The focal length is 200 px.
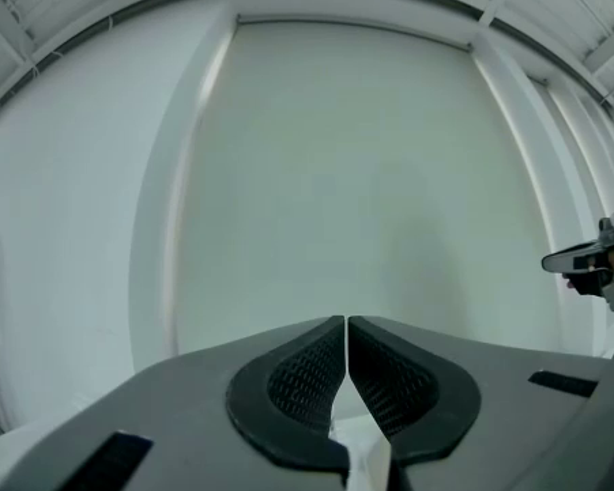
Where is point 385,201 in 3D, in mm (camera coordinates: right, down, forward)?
(246, -134, 599)

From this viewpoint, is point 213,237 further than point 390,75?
No

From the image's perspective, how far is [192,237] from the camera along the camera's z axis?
58.6 centimetres

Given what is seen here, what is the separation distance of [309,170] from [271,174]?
4.73 inches

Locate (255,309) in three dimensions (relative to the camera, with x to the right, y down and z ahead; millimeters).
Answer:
(-140, 173, 554)

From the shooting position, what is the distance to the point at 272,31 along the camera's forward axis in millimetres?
758

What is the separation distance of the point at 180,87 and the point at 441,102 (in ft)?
3.505

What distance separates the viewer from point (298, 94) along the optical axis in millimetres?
673

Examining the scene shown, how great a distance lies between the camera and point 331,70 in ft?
2.295

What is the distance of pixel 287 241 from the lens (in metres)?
0.583

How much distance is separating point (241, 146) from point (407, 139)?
1.967ft

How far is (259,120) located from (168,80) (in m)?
0.354

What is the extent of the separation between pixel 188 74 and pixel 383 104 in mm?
751

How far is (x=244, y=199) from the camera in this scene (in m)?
0.604

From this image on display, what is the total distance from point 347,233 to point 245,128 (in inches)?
19.94

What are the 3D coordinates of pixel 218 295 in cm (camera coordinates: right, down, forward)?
(-24.4, 14.1, 56.0)

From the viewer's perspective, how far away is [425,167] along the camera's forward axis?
619 mm

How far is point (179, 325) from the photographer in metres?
0.542

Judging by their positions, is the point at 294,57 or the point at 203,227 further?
the point at 294,57

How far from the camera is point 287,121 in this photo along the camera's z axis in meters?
0.650
